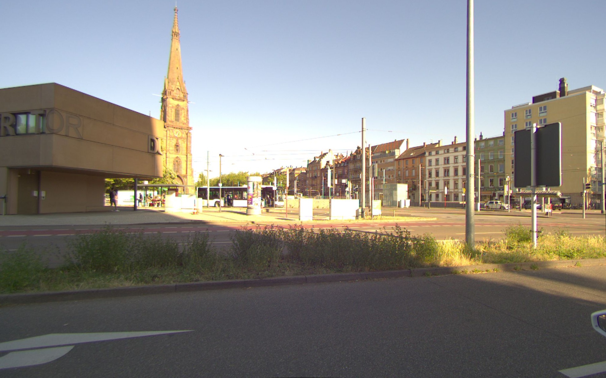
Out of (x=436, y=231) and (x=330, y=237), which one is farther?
(x=436, y=231)

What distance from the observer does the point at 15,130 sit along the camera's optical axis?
19052 millimetres

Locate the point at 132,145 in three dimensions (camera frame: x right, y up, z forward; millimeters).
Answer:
(-13122, 3359, 23588)

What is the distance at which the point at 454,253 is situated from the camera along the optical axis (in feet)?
21.6

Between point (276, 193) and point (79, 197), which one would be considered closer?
point (79, 197)

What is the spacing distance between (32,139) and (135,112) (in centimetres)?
702

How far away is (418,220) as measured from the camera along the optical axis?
18.8 m

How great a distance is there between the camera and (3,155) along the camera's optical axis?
18830 millimetres

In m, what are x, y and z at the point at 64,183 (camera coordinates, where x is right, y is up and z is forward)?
(-17.22, 0.57, 22.22)

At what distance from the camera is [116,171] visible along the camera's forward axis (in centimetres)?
2220

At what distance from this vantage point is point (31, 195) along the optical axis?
66.7 feet

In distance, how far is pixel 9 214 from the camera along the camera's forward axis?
18165mm

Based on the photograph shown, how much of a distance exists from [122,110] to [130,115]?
0.75 m

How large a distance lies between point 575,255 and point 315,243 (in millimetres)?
5919

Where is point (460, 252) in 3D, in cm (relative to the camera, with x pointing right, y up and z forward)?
(354, -133, 707)

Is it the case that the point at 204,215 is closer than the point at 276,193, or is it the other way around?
the point at 204,215

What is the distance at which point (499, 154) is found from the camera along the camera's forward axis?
76.9m

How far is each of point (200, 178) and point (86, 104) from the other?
5932cm

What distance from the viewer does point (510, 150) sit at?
9.05 meters

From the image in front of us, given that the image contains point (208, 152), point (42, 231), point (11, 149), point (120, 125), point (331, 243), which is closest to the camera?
point (331, 243)

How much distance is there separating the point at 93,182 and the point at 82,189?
1519 mm

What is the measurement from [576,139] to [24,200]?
8573 centimetres

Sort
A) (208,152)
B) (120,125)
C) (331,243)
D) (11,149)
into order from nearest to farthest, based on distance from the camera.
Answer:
1. (331,243)
2. (11,149)
3. (120,125)
4. (208,152)
